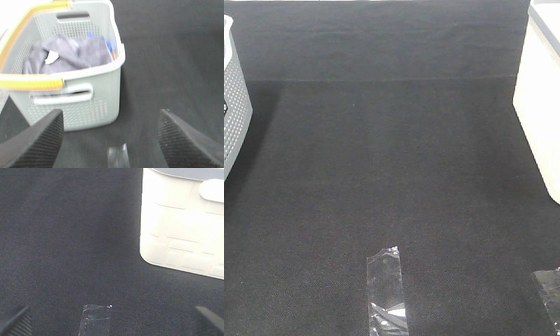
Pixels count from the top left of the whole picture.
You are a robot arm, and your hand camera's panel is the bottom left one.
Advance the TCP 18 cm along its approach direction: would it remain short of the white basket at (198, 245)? yes
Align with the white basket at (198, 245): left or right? Confirmed: right.
